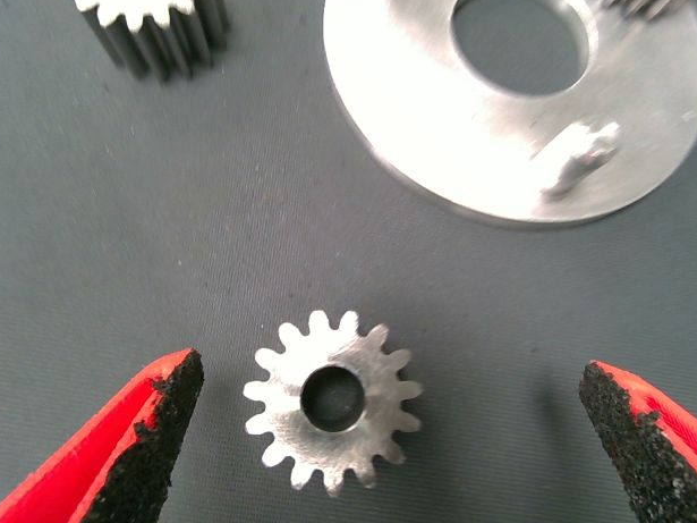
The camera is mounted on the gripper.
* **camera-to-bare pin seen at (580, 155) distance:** 11.3 cm
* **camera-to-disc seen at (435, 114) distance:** 13.9 cm
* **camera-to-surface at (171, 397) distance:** 8.4 cm
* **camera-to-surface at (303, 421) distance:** 10.1 cm
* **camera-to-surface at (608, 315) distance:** 13.5 cm
